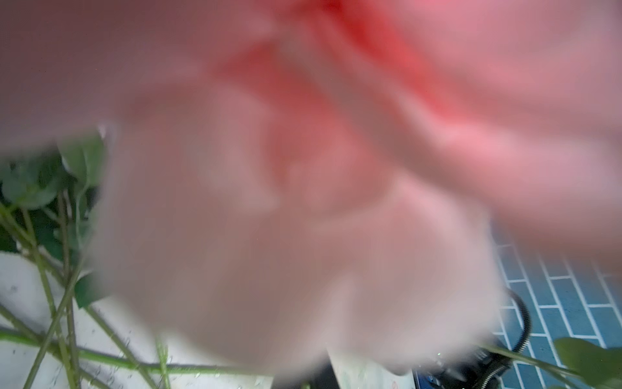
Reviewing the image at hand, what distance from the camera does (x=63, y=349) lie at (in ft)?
0.610

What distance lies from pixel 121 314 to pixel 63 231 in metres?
0.091

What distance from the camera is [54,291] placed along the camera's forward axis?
0.628 feet

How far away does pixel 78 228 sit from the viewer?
20.2 centimetres

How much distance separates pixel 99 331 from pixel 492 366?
548 mm

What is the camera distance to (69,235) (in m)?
0.199

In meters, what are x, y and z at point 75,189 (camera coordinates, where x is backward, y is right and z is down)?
(-0.189, -0.199, -0.016)

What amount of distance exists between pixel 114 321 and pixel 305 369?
22.0 centimetres

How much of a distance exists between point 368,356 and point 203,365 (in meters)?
0.239

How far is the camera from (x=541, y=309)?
0.583 meters

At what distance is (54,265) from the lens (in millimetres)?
195

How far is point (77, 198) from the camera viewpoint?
19.2cm

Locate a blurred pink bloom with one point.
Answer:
(302, 169)

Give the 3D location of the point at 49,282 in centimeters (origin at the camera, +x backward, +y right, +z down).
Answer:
(-19.1, -22.5, 6.0)

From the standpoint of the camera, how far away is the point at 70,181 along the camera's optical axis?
0.610 feet
